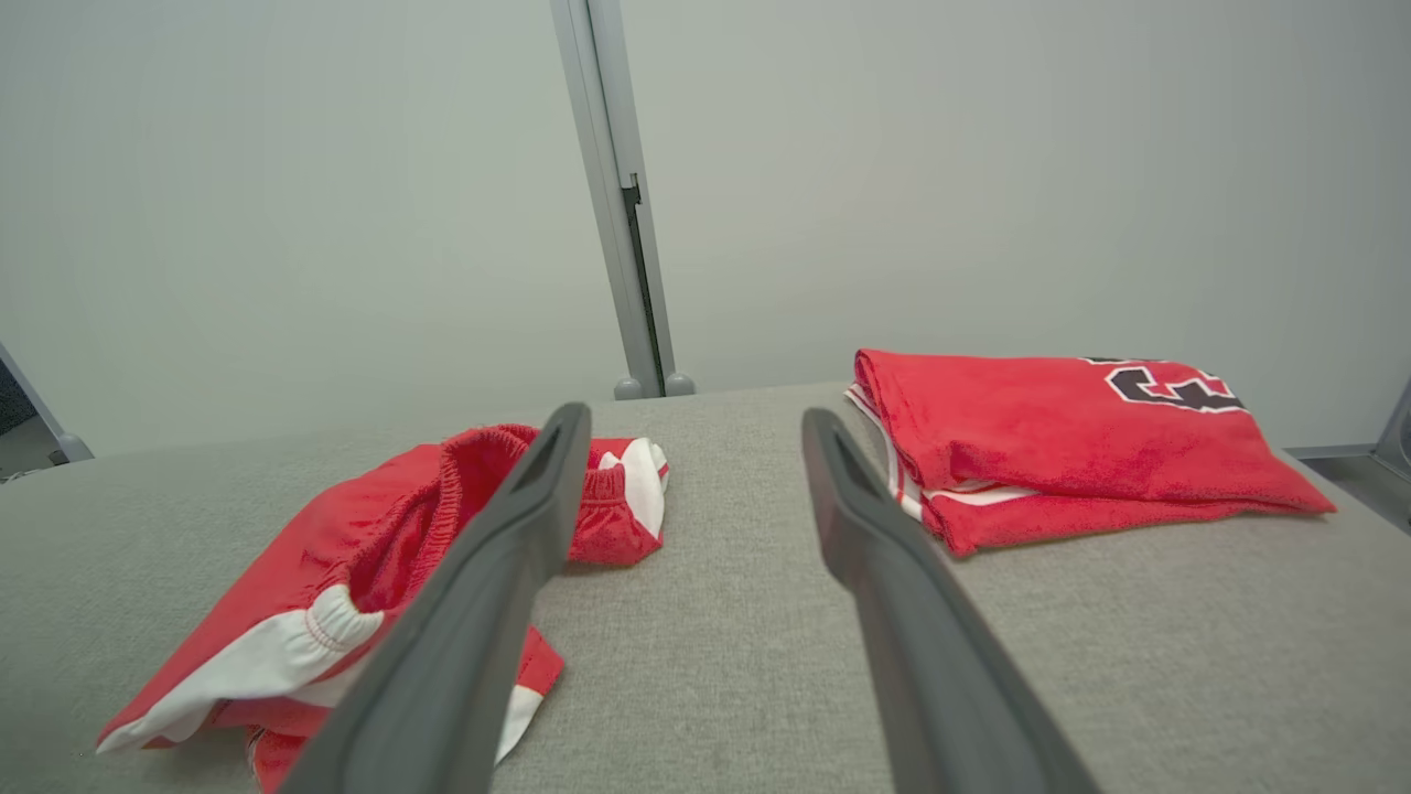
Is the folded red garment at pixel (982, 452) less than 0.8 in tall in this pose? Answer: No.
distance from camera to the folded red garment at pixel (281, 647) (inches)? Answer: 6.5
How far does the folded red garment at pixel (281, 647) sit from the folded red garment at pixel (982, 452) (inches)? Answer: 11.5
